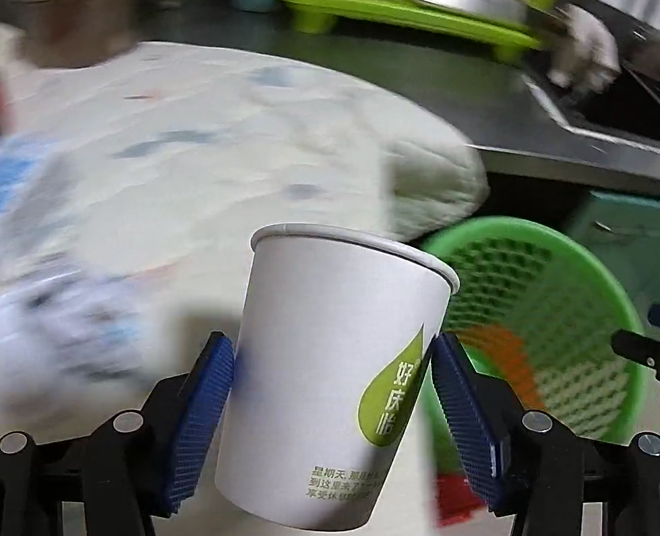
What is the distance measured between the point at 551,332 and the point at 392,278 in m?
0.46

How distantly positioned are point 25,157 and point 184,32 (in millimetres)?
330

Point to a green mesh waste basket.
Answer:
(538, 332)

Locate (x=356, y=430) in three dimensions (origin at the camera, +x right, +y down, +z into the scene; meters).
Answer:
(0.007, 0.041, 0.100)

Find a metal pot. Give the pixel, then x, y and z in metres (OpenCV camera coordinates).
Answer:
(80, 15), at (-0.271, -0.265, 0.325)

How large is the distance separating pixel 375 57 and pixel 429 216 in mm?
210

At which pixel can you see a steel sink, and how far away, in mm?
(640, 109), 565 mm

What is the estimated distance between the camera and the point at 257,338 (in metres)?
0.11

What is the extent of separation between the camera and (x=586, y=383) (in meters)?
0.40

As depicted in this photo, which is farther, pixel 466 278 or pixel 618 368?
pixel 466 278

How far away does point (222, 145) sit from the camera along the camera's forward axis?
319 millimetres

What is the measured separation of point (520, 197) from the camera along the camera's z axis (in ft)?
1.55

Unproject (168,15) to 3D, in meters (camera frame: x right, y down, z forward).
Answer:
(-0.240, -0.366, 0.496)

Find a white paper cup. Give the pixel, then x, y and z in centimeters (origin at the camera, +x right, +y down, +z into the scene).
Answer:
[330,379], at (0.0, 2.8, 10.1)

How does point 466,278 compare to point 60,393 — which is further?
point 466,278

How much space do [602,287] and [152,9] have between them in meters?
0.62

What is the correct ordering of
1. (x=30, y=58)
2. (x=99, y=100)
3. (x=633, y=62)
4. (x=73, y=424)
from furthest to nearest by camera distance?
(x=633, y=62)
(x=30, y=58)
(x=99, y=100)
(x=73, y=424)

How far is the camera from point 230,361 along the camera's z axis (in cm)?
11.4

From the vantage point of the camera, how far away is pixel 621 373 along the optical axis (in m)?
0.35

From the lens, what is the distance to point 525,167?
16.13 inches

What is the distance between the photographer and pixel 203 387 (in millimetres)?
91
